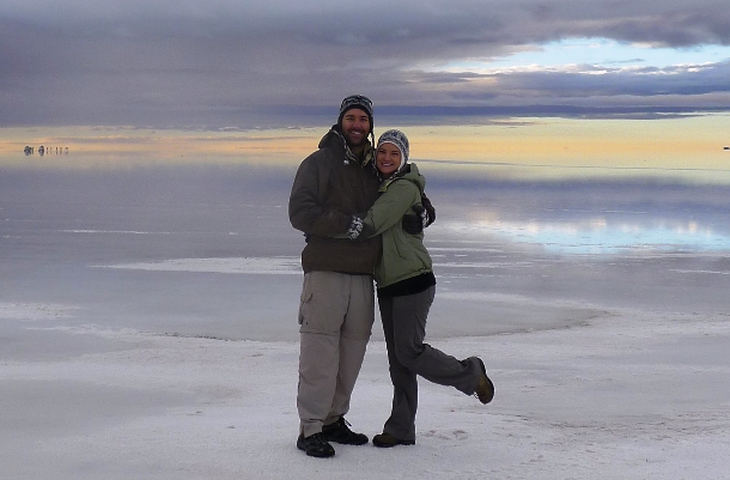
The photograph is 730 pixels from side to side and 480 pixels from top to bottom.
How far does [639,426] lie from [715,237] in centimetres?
1675

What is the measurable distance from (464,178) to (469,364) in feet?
181

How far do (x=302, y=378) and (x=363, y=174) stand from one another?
1258 millimetres

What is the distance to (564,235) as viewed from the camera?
71.4 ft

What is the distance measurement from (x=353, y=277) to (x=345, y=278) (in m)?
0.06

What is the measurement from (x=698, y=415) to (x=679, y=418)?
173 millimetres

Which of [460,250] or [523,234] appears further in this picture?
[523,234]

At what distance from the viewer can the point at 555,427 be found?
6012mm

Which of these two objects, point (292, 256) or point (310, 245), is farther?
point (292, 256)

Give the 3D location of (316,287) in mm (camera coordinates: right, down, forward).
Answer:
(-280, 276, 5137)

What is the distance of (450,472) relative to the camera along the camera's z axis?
4.91 meters

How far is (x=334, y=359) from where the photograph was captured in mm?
5195

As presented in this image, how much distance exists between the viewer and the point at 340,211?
512 centimetres

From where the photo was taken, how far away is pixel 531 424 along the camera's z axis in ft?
19.9

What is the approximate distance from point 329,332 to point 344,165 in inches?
38.1

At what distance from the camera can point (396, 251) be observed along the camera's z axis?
517cm

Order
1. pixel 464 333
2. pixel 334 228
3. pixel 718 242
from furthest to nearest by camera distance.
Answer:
pixel 718 242 > pixel 464 333 > pixel 334 228

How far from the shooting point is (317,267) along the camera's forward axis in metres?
5.14

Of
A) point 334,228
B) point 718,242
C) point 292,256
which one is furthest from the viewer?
point 718,242

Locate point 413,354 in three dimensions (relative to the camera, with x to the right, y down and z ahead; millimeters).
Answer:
(283, 670, 5191)

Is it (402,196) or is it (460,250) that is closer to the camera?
(402,196)

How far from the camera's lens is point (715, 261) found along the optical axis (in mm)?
16984

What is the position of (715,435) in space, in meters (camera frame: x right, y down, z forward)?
(2.26, 1.26, 5.76)
